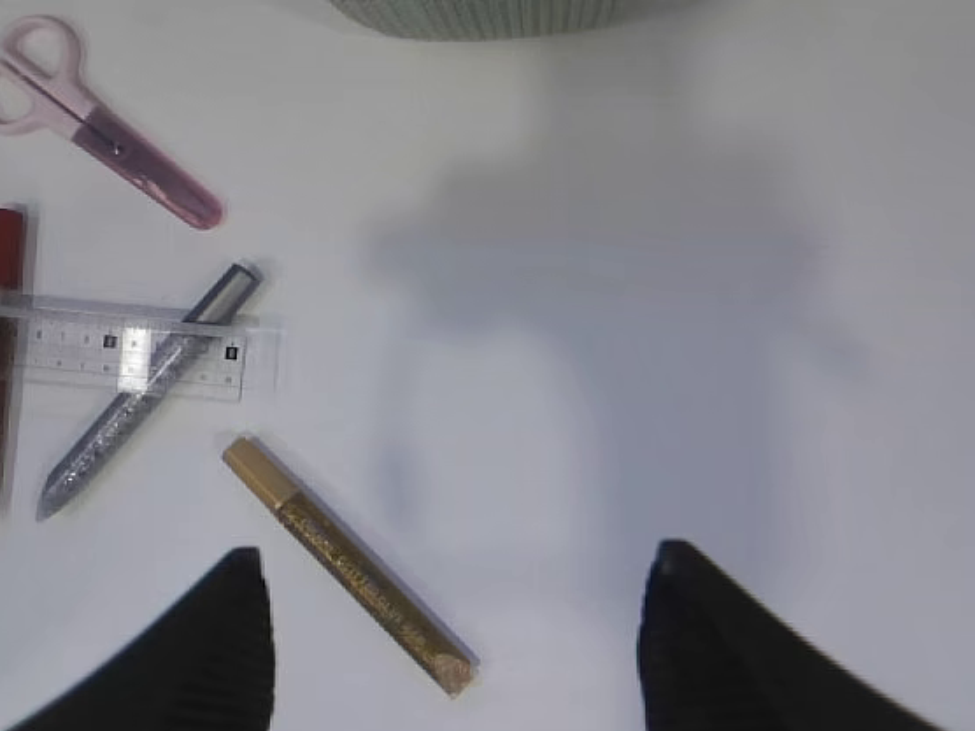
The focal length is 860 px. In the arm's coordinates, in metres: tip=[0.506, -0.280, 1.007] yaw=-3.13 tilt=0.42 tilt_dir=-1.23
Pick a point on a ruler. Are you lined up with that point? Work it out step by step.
Ruler: pixel (76, 342)
Where the gripper would land: (519, 435)
Gap right in the image: about -0.177 m
Gap up in the image: about 0.036 m
Image right, in the arm's axes = (cos(yaw), sin(yaw)) = (cos(-3.13), sin(-3.13)) = (-1.000, -0.012)
Image up, in the arm's axes = (-sin(yaw), cos(yaw)) = (0.012, -1.000)
Move = gap right * image right + gap up * image up = -0.177 * (-1.000, -0.012) + 0.036 * (0.012, -1.000) = (0.177, -0.034) m
New position = tip + move = (0.506, -0.280) + (0.177, -0.034) = (0.683, -0.314) m
Distance to move = sqrt(0.177^2 + (-0.034)^2) = 0.180 m
Lined up (within 0.02 m)? 0.180 >= 0.02, so no
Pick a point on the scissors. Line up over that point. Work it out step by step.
Scissors: pixel (64, 106)
Where the gripper would land: (519, 435)
Gap right in the image: about -0.190 m
Gap up in the image: about 0.135 m
Image right, in the arm's axes = (cos(yaw), sin(yaw)) = (cos(-3.13), sin(-3.13)) = (-1.000, -0.012)
Image up, in the arm's axes = (-sin(yaw), cos(yaw)) = (0.012, -1.000)
Move = gap right * image right + gap up * image up = -0.190 * (-1.000, -0.012) + 0.135 * (0.012, -1.000) = (0.192, -0.133) m
New position = tip + move = (0.506, -0.280) + (0.192, -0.133) = (0.698, -0.413) m
Distance to move = sqrt(0.192^2 + (-0.133)^2) = 0.234 m
Lined up before the move (within 0.02 m)? 0.234 >= 0.02, so no
